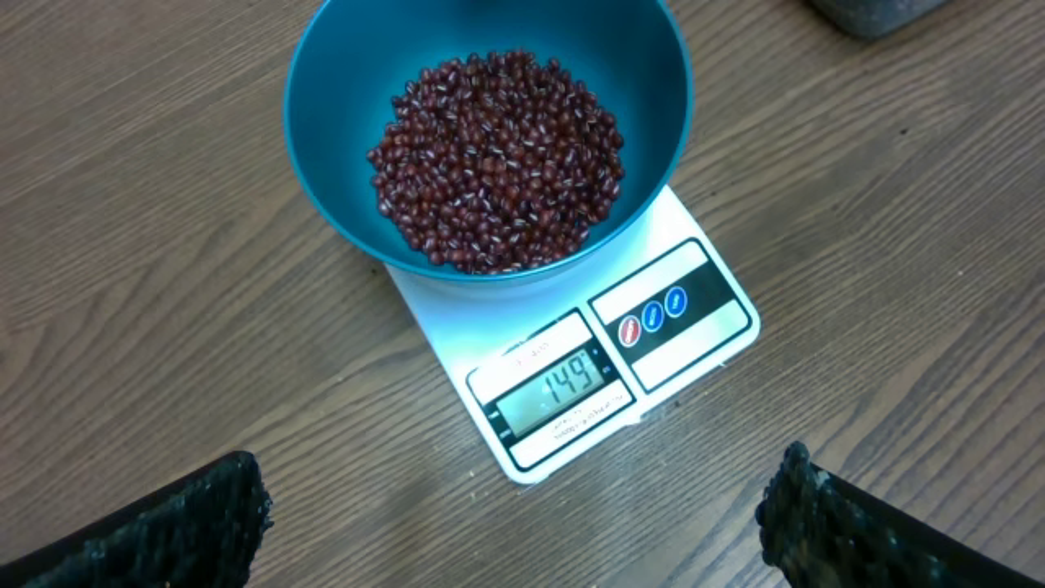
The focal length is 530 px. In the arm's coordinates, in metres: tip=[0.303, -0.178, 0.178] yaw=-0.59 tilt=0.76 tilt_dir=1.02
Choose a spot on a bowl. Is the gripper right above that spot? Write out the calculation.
Bowl: pixel (327, 98)
Going straight down, the gripper lands at: (536, 467)
Gap right in the picture ~ -0.094 m
Gap up in the picture ~ 0.160 m
Picture right, in the arm's axes = (cos(yaw), sin(yaw)) = (cos(-0.59), sin(-0.59)) = (0.831, -0.556)
Picture up, in the arm's axes = (-sin(yaw), cos(yaw)) = (0.556, 0.831)
Move = gap right * picture right + gap up * picture up = -0.094 * (0.831, -0.556) + 0.160 * (0.556, 0.831) = (0.011, 0.185) m
Target = tip + move = (0.303, -0.178) + (0.011, 0.185) = (0.314, 0.007) m
Distance to move = sqrt(0.011**2 + 0.185**2) = 0.185 m
Lined up (within 0.02 m)? 0.185 >= 0.02, so no
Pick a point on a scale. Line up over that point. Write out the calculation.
Scale: pixel (694, 327)
Going straight down, the gripper lands at: (536, 467)
Gap right in the picture ~ 0.081 m
Gap up in the picture ~ 0.069 m
Picture right, in the arm's axes = (cos(yaw), sin(yaw)) = (cos(-0.59), sin(-0.59)) = (0.831, -0.556)
Picture up, in the arm's axes = (-sin(yaw), cos(yaw)) = (0.556, 0.831)
Move = gap right * picture right + gap up * picture up = 0.081 * (0.831, -0.556) + 0.069 * (0.556, 0.831) = (0.106, 0.012) m
Target = tip + move = (0.303, -0.178) + (0.106, 0.012) = (0.409, -0.166) m
Distance to move = sqrt(0.106**2 + 0.012**2) = 0.107 m
Already lined up (within 0.02 m)? 0.107 >= 0.02, so no
